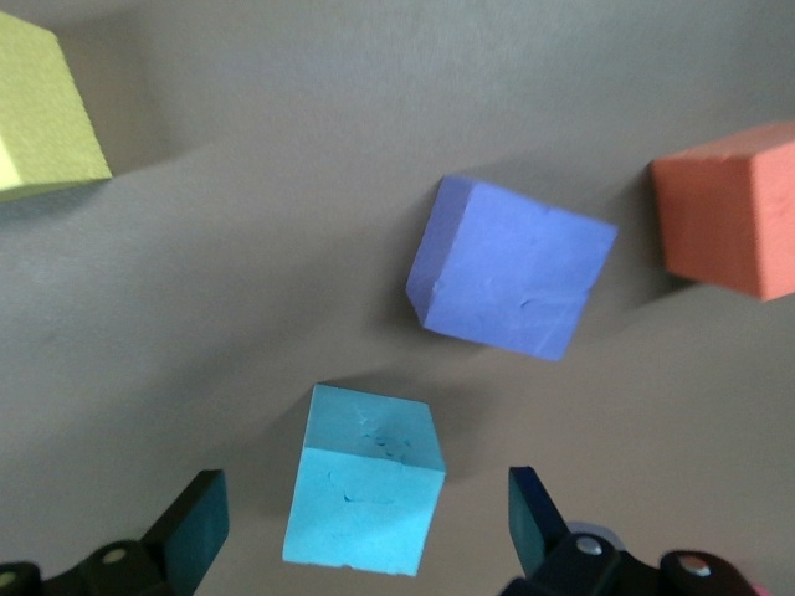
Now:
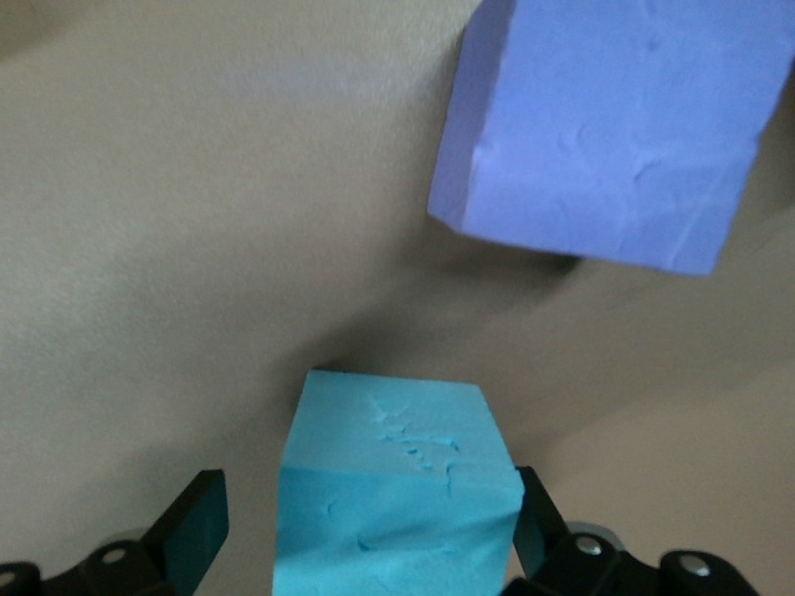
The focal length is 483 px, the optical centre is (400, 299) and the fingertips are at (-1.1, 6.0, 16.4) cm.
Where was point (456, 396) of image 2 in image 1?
[412, 410]
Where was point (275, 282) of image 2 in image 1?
[298, 325]
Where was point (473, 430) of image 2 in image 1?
[421, 434]
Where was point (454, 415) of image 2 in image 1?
[409, 423]
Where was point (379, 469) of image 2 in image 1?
[360, 453]
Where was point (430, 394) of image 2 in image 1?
[395, 407]
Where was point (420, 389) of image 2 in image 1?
[389, 403]
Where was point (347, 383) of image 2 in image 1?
[341, 395]
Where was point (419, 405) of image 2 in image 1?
[387, 415]
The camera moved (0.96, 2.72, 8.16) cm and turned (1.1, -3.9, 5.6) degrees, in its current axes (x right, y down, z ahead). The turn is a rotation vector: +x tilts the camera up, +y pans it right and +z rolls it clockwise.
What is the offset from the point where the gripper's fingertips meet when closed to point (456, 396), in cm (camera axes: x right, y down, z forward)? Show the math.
Same point in image 1: (412, 410)
Lens distortion: small
With the camera's turn undone = (412, 410) rotated by (-1.1, 3.9, -5.6) degrees = (456, 417)
Parallax in y = 417 − 396 = 21 px
Pixels from centre = 417 − 299 = 118 px
Depth = (focal length × move down − pixels from centre × move ahead) ÷ parallax = (483 × 2.72 − 118 × 8.16) ÷ 21 = (1313.76 − 962.88) ÷ 21 = 350.88 ÷ 21 = 16.7 cm
Right of the camera = (x − centre x) × depth ÷ focal length = (456 − 400) × 16.7 ÷ 483 = 1.9 cm
Down from the camera = (y − centre y) × depth ÷ focal length = (396 − 299) × 16.7 ÷ 483 = 3.4 cm
From the fingertips = (right, down, depth) − fingertips = (1.9, 3.4, 16.7) − (-1.1, 6.0, 16.4) = (3.0, -2.6, 0.3) cm
Between the fingers? no
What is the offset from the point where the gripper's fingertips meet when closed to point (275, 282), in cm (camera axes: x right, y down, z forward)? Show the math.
Same point in image 1: (298, 325)
Lens distortion: small
With the camera's turn undone = (298, 325) rotated by (-1.1, 3.9, -5.6) degrees = (335, 342)
Parallax in x = 335 − 275 = 60 px
Pixels from centre = 335 − 400 = -65 px
Depth = (focal length × move right − pixels from centre × move ahead) ÷ parallax = (483 × 0.96 − (-65) × 8.16) ÷ 60 = (463.68 − (-530.4)) ÷ 60 = 994.08 ÷ 60 = 16.6 cm
Right of the camera = (x − centre x) × depth ÷ focal length = (275 − 400) × 16.6 ÷ 483 = -4.3 cm
Down from the camera = (y − centre y) × depth ÷ focal length = (282 − 299) × 16.6 ÷ 483 = -0.6 cm
From the fingertips = (right, down, depth) − fingertips = (-4.3, -0.6, 16.6) − (-1.1, 6.0, 16.4) = (-3.2, -6.6, 0.2) cm
Between the fingers? no
